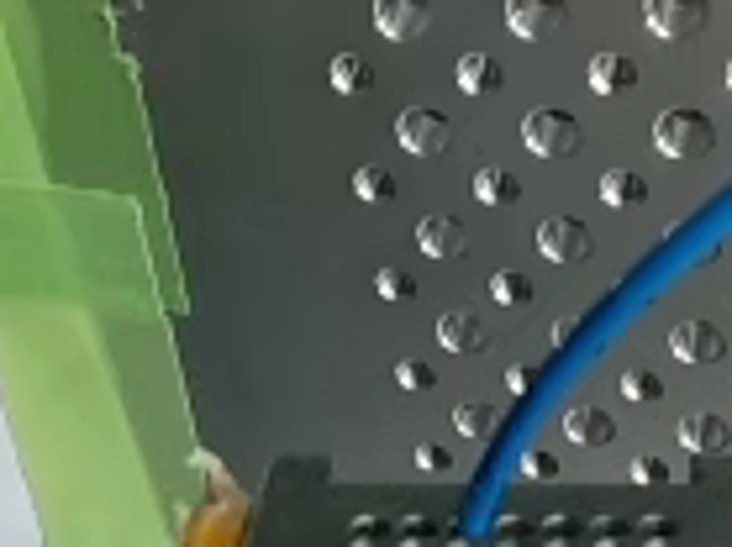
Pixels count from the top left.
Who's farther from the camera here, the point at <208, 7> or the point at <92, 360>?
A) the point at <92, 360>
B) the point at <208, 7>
A) the point at <92, 360>
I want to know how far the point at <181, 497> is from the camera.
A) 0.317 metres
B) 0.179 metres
A) 0.317 metres
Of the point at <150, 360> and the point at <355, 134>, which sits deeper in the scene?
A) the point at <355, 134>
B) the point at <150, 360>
B) the point at <150, 360>
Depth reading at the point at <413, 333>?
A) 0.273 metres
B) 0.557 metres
A) 0.273 metres
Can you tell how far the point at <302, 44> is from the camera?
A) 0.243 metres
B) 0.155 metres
A) 0.243 metres
